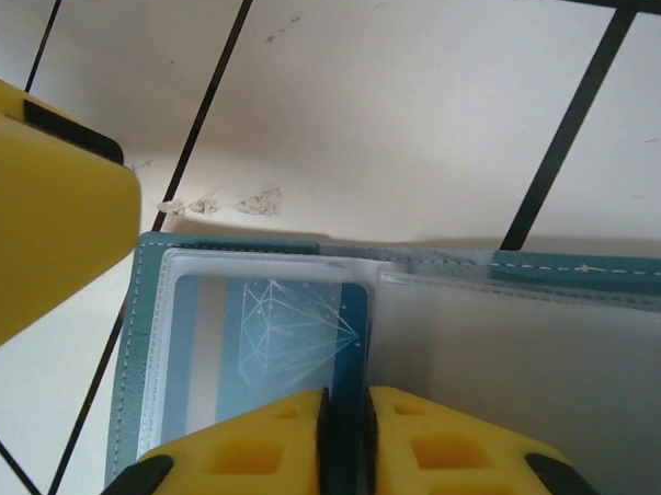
**is the blue credit card at pixel (272,335) further away than 0.043 metres from cam**
Yes

**What's the range from the camera to the card holder at pixel (140,346)? In meters, please. Tell me briefly.**
Somewhere near 0.121 metres.

**Checking: how far is the point at (11,364) from my camera right now? In meters, please. Tell me briefly.**
Approximately 0.168 metres.

